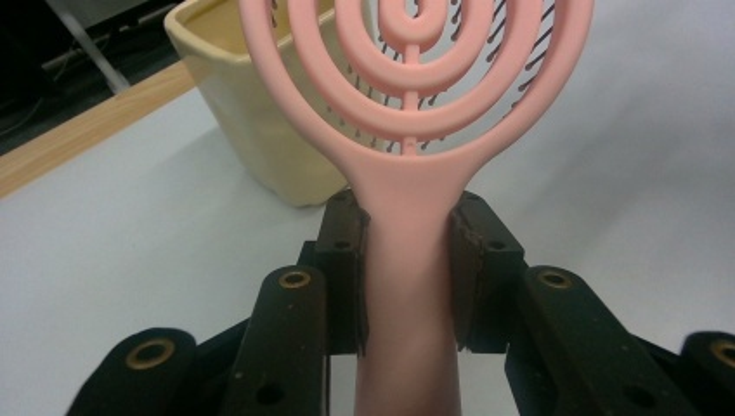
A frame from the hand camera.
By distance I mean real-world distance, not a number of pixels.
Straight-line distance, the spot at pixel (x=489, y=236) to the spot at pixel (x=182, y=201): 25cm.
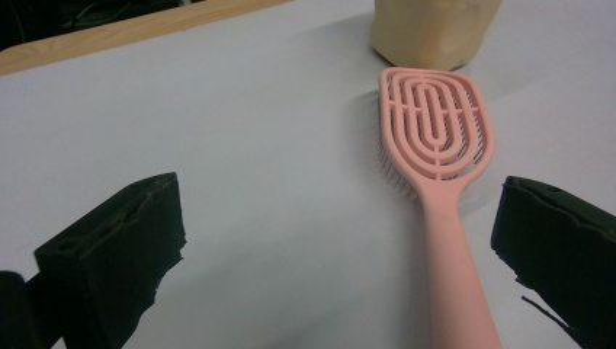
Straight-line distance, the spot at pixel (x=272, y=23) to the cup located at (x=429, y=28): 18cm.
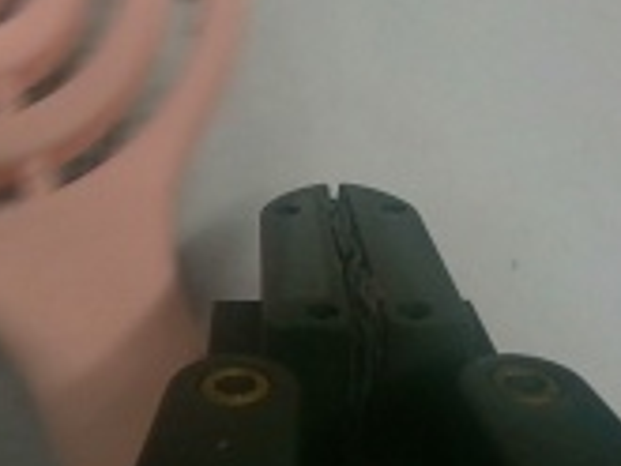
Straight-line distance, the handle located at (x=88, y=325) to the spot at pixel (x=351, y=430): 3cm.
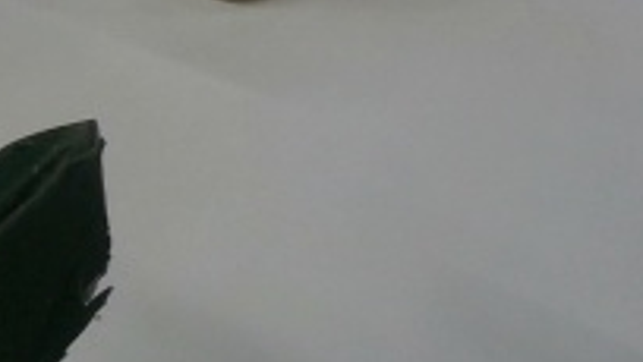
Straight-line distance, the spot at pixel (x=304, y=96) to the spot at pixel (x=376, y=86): 3cm.
